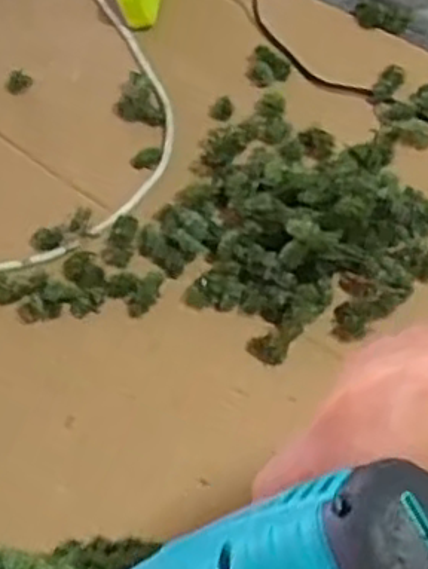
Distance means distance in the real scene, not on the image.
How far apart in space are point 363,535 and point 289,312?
578 millimetres

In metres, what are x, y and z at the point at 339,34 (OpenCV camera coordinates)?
(0.144, -0.287, 1.052)

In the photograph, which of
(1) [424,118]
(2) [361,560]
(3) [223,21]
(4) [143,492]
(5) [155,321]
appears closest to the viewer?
(2) [361,560]

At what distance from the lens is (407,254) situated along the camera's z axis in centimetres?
85.9

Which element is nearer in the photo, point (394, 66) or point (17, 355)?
point (17, 355)

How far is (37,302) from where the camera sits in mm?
829

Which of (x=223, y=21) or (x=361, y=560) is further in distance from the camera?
(x=223, y=21)

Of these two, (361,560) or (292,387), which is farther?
(292,387)

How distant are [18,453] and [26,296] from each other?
14.8 cm

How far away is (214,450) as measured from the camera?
0.764 meters

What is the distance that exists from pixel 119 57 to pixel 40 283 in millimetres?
317

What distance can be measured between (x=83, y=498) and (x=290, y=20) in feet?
2.000

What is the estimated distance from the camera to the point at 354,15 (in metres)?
1.065

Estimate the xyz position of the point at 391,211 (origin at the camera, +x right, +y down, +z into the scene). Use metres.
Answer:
(0.164, -0.068, 0.858)

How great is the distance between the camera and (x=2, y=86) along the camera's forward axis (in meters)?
0.994

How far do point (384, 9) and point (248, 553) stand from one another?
935 millimetres

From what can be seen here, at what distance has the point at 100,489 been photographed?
753 mm

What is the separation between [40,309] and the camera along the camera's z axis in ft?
2.717

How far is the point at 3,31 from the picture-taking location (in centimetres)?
103.8

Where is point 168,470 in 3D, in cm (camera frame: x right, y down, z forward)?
(-3.6, 14.7, 75.8)

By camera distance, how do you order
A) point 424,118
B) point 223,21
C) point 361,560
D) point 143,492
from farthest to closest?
point 223,21 → point 424,118 → point 143,492 → point 361,560

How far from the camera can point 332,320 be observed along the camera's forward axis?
0.832 meters

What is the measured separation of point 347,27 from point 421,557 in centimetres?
90.8
